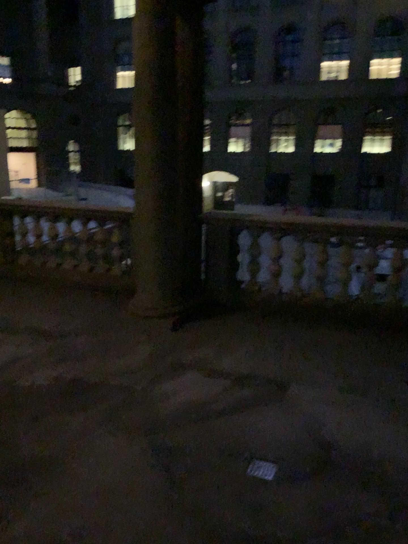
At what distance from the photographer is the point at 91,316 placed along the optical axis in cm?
462

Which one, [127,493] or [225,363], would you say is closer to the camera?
[127,493]

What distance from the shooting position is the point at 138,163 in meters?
4.01

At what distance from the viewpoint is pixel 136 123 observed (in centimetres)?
392

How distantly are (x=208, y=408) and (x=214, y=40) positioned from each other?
3479 millimetres

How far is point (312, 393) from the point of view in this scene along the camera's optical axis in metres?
3.14

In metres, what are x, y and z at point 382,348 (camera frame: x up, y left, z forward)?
(-0.70, -1.53, 3.84)

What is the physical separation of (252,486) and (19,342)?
8.21 ft

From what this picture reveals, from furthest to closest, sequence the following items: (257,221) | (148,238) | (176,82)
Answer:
(257,221), (148,238), (176,82)

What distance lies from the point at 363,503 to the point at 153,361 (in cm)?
190

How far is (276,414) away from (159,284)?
1.84 m

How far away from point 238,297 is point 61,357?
1.93 metres

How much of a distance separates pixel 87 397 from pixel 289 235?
8.09ft

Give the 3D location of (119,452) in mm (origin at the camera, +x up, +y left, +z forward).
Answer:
(-1033, 466, 2496)

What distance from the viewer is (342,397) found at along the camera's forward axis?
10.1 feet

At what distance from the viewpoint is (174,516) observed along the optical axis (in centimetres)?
207

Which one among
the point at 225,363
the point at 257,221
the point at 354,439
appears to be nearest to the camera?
the point at 354,439

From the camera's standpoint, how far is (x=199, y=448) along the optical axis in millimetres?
2549

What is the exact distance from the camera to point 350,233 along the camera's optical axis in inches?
167

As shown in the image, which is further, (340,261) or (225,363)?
(340,261)

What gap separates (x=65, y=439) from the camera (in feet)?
8.52

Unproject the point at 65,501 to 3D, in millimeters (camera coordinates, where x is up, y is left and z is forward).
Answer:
(-1110, 647, 2127)

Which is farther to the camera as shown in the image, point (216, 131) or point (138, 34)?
point (216, 131)
